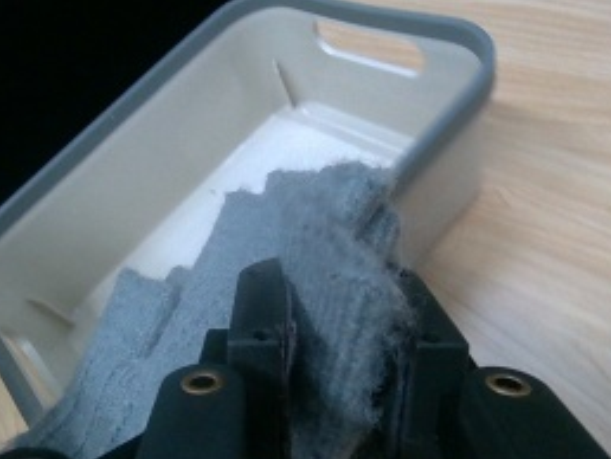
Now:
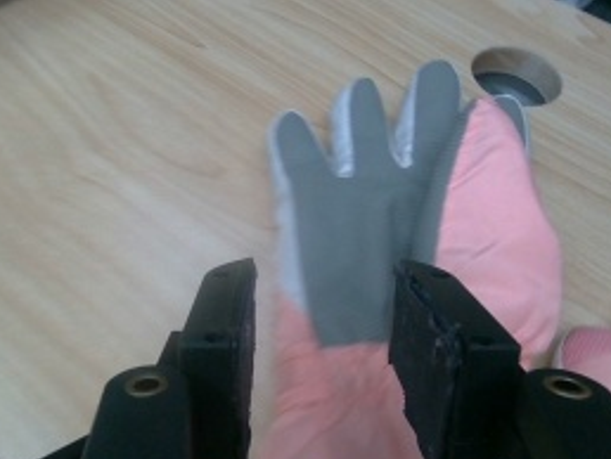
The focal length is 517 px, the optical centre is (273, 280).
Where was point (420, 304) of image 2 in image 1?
on the gripper
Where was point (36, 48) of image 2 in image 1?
[487, 312]
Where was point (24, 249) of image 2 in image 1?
out of view
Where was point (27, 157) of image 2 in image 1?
out of view
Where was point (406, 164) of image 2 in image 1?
out of view
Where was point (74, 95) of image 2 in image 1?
[567, 377]
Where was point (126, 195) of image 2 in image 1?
out of view
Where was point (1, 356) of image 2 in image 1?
out of view
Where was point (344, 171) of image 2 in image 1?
out of view
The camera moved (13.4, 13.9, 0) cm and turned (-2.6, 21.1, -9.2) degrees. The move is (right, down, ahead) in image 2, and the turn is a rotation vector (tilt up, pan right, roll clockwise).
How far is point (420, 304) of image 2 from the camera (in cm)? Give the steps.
Same point in image 1: it moves with the camera, so can't triangulate
Estimated depth: about 8.9 cm
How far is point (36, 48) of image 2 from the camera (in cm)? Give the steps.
Same point in image 1: (487, 312)
Lens distortion: small
Corrected for the turn = (487, 312) rotated by (2.6, -21.1, 9.2) degrees = (281, 303)
Disparity in y = 303 - 48 = 255 px
Pixels from centre = 303 - 280 = 23 px
Depth = (focal length * move down - pixels from centre * move ahead) / disparity = (517 * 13.9 - 23 * 0) / 255 = (7186.3 - 0) / 255 = 7186.3 / 255 = 28.2 cm
